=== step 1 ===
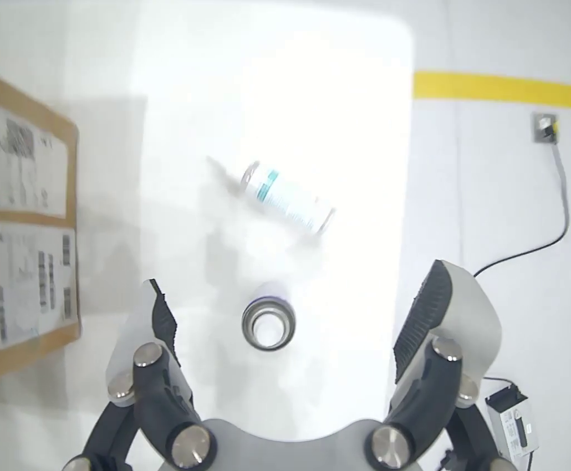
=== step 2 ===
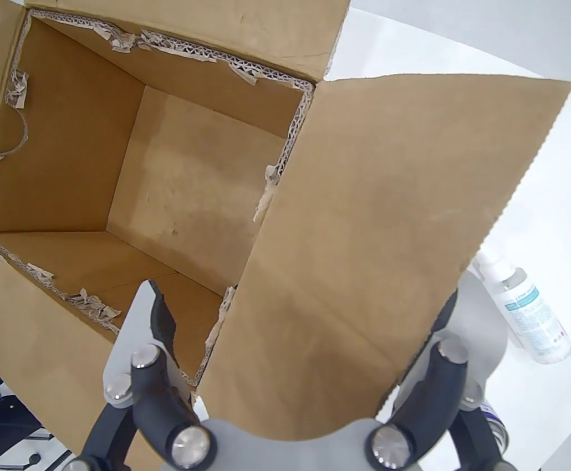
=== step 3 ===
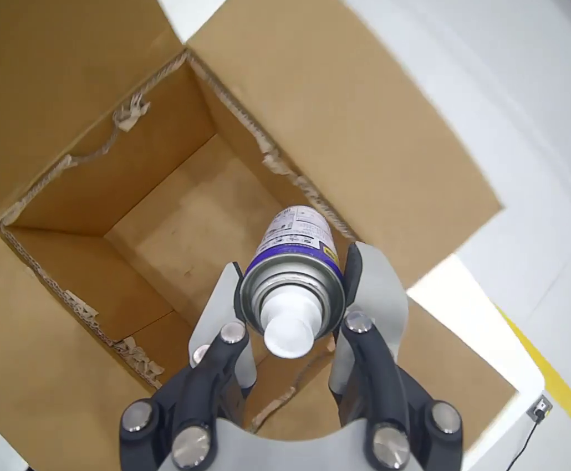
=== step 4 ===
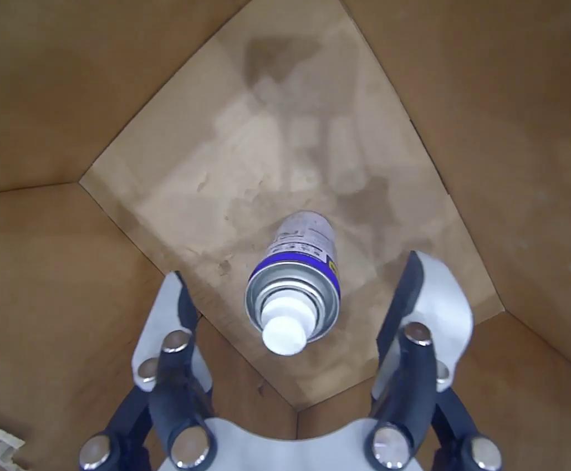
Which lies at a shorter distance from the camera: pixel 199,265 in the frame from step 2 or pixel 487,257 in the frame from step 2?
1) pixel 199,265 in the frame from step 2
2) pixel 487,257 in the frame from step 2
2) pixel 487,257 in the frame from step 2

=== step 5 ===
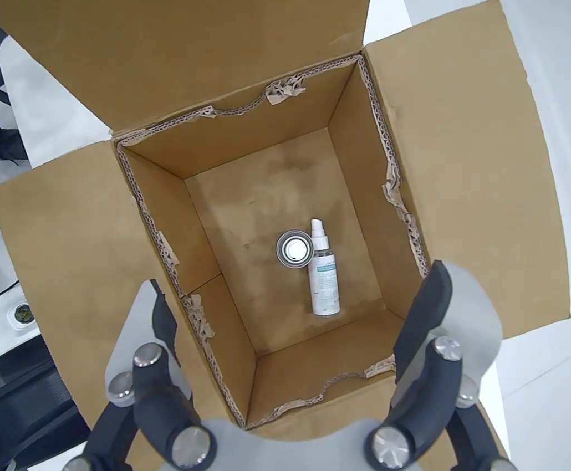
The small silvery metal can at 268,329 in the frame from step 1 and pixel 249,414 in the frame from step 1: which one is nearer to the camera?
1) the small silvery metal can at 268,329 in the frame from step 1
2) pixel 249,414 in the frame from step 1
1) the small silvery metal can at 268,329 in the frame from step 1

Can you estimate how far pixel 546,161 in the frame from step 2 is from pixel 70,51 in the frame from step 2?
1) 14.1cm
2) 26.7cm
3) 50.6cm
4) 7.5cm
3) 50.6cm

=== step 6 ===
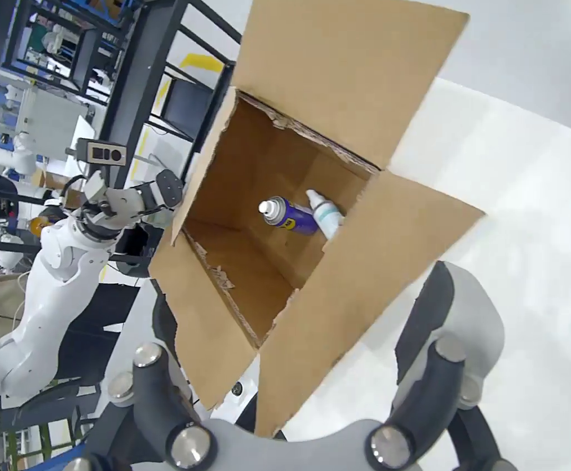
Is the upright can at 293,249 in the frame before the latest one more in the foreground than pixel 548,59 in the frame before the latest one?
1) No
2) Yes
2) Yes

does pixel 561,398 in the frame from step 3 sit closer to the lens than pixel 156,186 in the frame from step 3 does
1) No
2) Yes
1) No

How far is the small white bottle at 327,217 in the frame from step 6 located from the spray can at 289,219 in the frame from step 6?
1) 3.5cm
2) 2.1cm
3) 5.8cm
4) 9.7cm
3) 5.8cm

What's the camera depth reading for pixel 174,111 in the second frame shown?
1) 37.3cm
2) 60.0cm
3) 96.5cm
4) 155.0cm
1) 37.3cm

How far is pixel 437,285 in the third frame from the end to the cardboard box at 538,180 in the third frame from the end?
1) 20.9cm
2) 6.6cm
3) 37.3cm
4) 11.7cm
2) 6.6cm

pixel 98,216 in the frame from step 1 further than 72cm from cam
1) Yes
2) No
2) No

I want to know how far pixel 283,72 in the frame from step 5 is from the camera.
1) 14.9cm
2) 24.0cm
2) 24.0cm

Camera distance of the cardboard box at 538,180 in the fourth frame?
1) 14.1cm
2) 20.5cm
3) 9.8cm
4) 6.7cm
3) 9.8cm

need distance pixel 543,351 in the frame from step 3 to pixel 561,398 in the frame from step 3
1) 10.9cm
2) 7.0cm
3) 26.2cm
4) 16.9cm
3) 26.2cm

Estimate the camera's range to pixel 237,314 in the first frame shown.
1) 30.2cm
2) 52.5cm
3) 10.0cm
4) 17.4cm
1) 30.2cm

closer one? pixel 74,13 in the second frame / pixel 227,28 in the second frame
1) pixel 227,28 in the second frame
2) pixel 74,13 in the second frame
1) pixel 227,28 in the second frame

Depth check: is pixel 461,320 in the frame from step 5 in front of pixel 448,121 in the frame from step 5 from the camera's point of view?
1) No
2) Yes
2) Yes

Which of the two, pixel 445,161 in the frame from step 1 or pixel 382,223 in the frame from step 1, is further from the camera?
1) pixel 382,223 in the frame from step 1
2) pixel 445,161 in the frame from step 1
2) pixel 445,161 in the frame from step 1

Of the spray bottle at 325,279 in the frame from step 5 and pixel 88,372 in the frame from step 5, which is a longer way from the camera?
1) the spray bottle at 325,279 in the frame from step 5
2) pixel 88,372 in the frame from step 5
1) the spray bottle at 325,279 in the frame from step 5

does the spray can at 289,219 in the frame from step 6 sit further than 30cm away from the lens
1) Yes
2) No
1) Yes

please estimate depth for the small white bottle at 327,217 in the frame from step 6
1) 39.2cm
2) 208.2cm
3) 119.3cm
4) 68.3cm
1) 39.2cm

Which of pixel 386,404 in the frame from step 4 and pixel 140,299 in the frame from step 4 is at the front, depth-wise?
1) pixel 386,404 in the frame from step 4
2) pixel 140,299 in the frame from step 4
1) pixel 386,404 in the frame from step 4

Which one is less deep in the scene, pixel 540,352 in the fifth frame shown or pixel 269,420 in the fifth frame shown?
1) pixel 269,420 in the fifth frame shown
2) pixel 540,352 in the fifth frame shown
1) pixel 269,420 in the fifth frame shown

